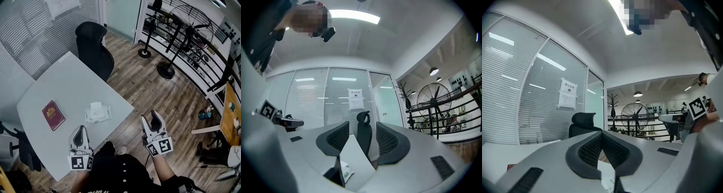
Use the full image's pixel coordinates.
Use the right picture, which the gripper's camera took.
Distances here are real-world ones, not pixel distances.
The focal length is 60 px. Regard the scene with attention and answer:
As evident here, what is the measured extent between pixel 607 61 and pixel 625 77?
123.8 cm

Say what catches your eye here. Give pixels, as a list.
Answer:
- pack (608, 181)

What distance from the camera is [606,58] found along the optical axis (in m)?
2.548

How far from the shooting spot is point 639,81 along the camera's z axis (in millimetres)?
1853

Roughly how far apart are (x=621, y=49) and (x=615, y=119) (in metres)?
2.576

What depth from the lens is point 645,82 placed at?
185.4 cm

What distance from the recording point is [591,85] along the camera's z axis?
1679 millimetres

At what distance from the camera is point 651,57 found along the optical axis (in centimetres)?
179.5

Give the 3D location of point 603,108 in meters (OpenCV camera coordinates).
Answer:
(0.041, 0.388, 2.061)

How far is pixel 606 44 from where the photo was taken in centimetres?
194.7

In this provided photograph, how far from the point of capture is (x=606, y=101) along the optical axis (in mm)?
2162

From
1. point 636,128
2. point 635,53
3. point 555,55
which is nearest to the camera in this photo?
point 555,55

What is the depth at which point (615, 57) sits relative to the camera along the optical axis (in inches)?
99.40

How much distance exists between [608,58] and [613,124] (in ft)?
8.583

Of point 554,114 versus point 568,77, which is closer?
point 554,114

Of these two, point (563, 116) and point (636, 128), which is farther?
point (636, 128)

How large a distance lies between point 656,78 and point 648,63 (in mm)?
648

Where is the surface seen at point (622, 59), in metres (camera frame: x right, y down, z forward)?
(0.804, -1.505, 2.367)
